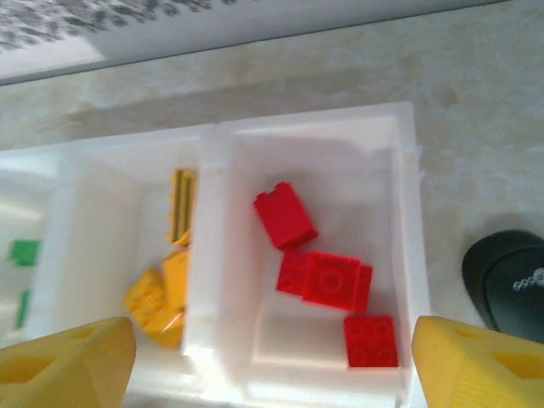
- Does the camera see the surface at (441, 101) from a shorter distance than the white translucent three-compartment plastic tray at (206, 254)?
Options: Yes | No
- No
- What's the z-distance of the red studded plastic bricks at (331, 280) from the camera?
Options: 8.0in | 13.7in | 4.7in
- 8.0in
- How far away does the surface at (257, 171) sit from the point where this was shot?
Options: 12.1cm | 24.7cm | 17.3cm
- 24.7cm
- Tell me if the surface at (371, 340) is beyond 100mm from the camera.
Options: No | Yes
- Yes
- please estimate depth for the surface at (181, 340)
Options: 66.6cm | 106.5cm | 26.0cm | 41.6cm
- 26.0cm
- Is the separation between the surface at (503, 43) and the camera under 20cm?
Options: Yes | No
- No
